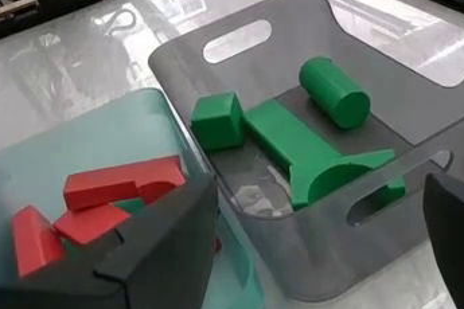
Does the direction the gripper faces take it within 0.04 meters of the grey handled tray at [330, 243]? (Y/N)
N
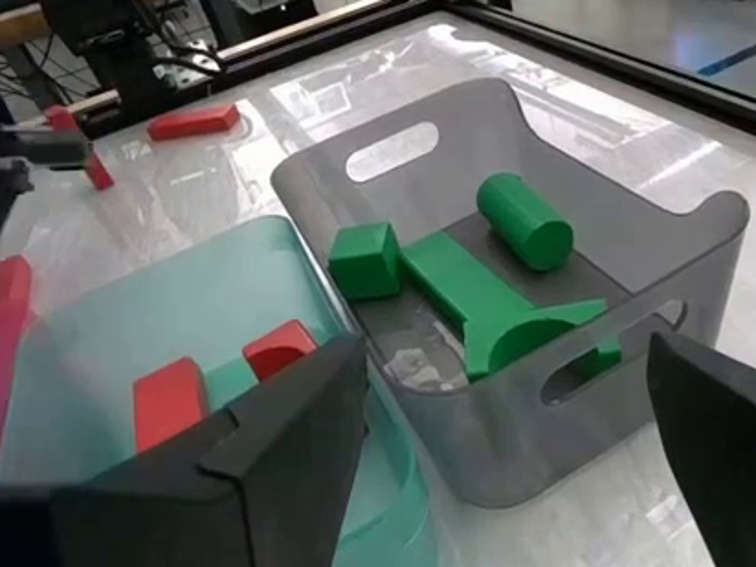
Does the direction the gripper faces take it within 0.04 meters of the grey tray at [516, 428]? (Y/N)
N
